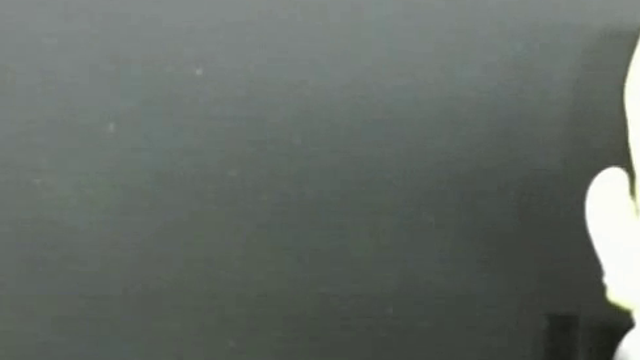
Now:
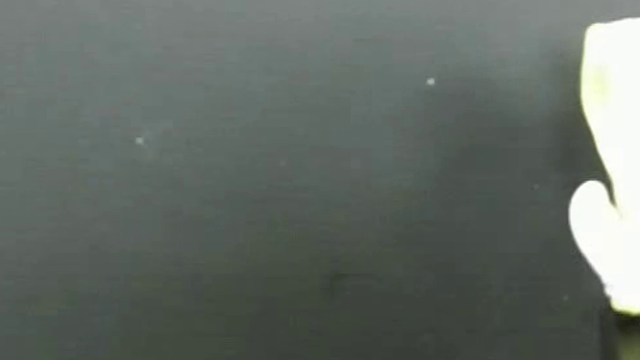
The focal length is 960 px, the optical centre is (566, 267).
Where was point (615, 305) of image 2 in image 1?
moved
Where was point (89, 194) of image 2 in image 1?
out of view
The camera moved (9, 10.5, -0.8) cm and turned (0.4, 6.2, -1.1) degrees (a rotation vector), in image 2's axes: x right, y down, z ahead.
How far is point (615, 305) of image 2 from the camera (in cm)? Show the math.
Same point in image 1: it moved, so can't triangulate
Depth by eye ≈ 16.0 cm
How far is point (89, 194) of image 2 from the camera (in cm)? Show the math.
Same point in image 1: out of view, so can't triangulate
Depth by eye ≈ 21.8 cm
